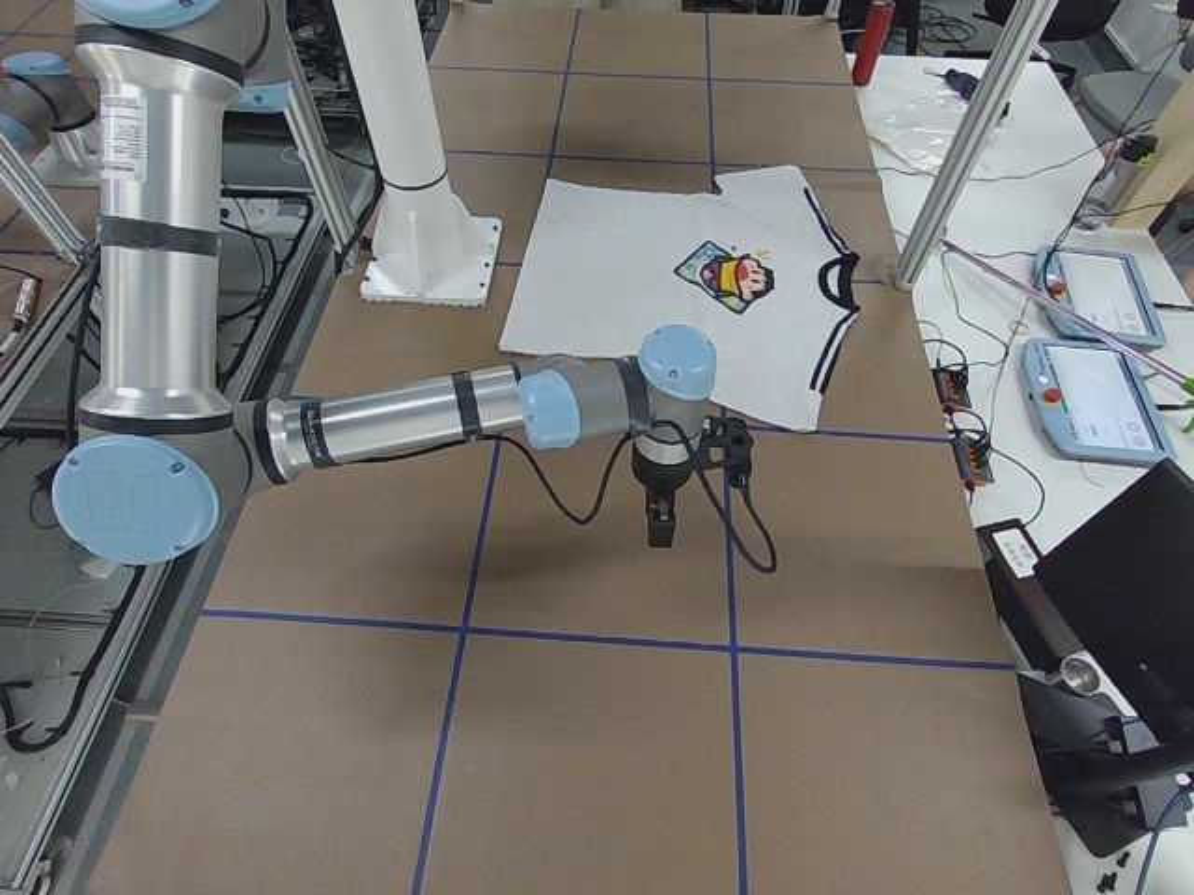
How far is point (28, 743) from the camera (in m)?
1.602
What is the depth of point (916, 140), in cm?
192.1
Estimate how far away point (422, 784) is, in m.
0.906
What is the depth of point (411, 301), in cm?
140.8
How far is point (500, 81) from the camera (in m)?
1.921
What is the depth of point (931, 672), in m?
0.988
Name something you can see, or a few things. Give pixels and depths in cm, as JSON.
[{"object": "aluminium frame post", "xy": [978, 133], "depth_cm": 114.0}, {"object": "metal reacher grabber tool", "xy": [1027, 288], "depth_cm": 156.2}, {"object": "orange grey usb hub", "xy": [952, 386], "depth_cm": 137.9}, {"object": "red cylinder bottle", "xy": [875, 30], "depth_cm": 198.2}, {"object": "clear plastic bag", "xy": [922, 129], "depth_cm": 197.1}]
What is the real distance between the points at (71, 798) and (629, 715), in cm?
149.0
